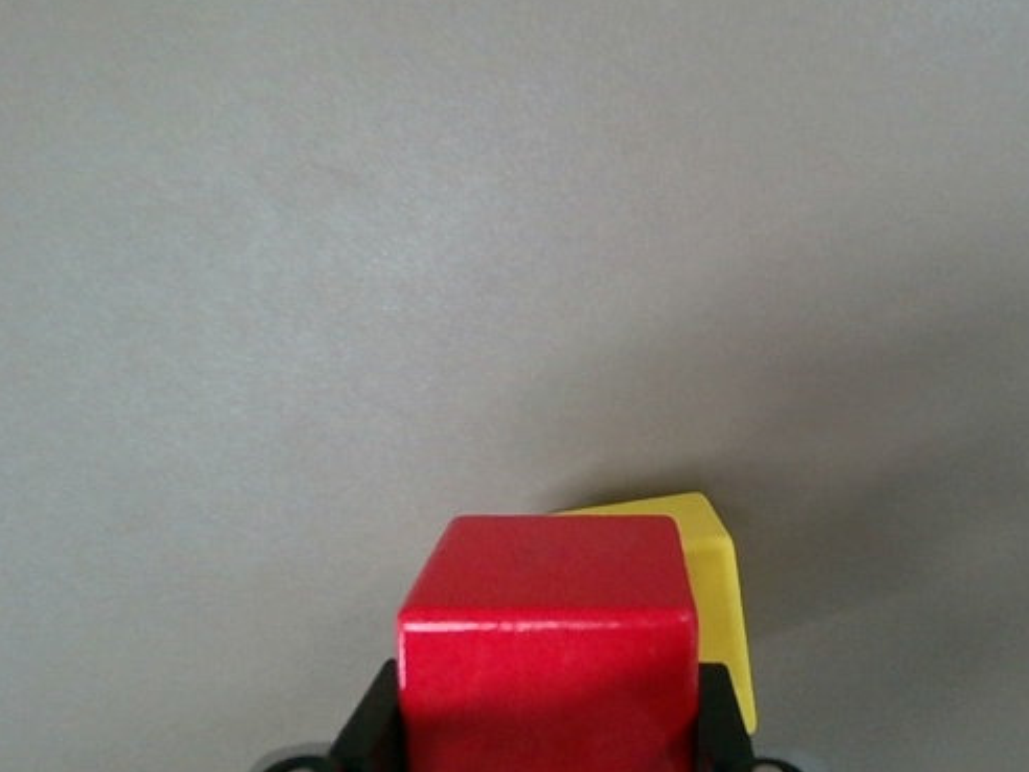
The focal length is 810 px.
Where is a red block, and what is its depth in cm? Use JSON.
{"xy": [544, 628], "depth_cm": 13.2}
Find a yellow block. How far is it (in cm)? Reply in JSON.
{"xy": [707, 545], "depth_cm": 18.9}
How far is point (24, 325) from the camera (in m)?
0.23
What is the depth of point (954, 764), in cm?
24.3
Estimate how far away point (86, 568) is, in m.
0.23
